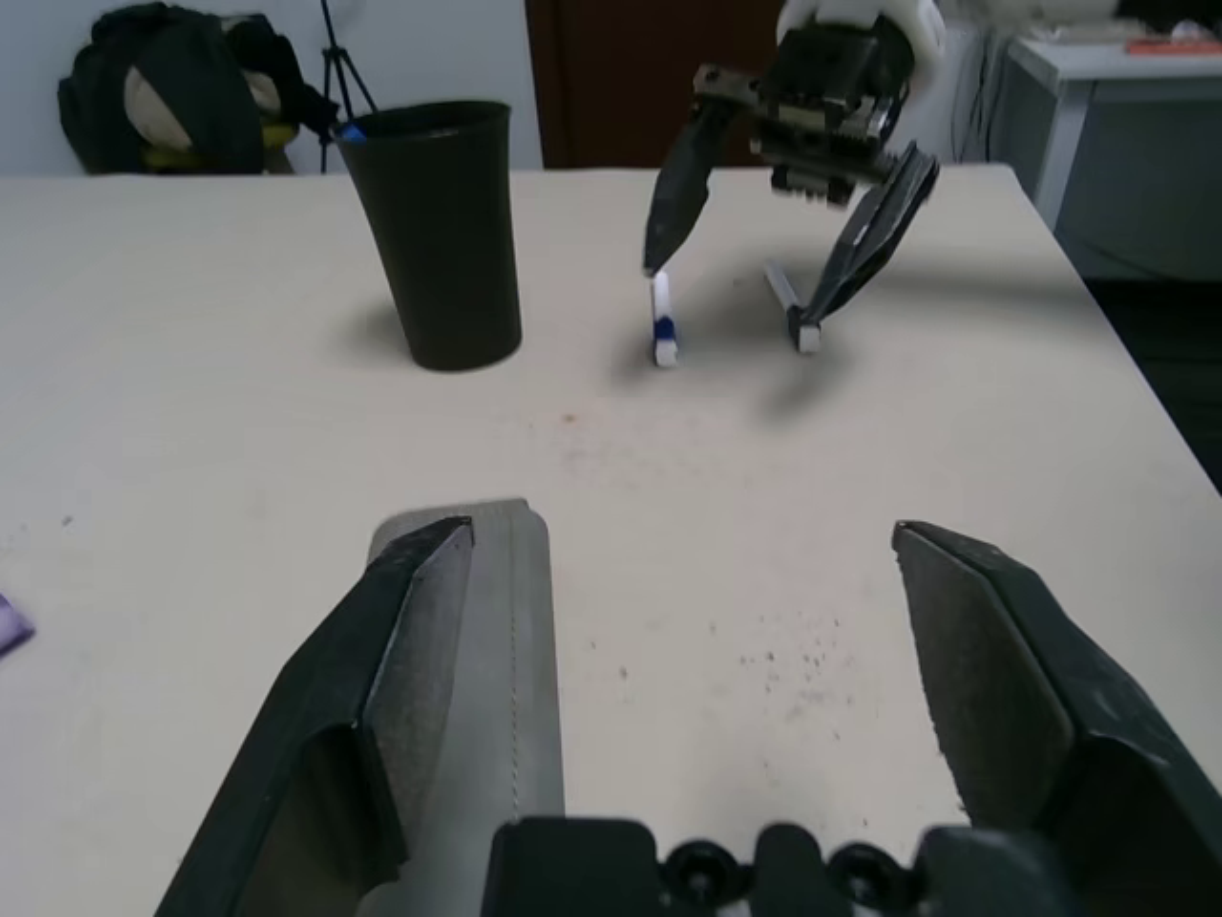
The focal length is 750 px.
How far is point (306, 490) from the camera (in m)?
0.31
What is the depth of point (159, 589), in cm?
26.4
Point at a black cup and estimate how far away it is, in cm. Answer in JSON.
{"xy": [430, 163], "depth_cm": 31.0}
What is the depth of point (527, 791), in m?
0.17
